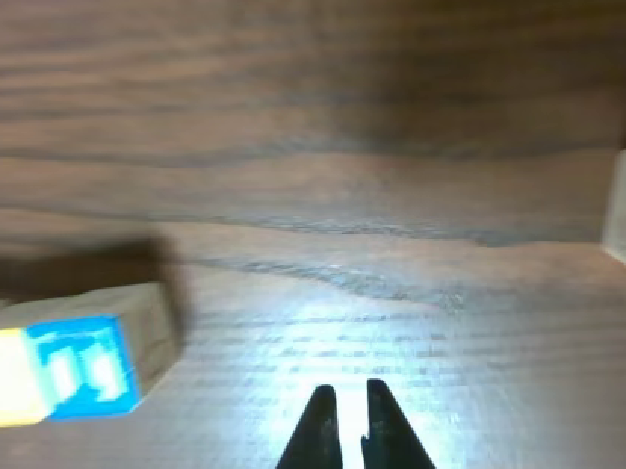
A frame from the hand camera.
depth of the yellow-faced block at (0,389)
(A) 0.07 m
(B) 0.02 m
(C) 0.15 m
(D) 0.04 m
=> C
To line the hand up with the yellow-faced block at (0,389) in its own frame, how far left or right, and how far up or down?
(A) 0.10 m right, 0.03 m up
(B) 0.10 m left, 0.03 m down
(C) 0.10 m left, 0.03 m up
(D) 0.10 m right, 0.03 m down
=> B
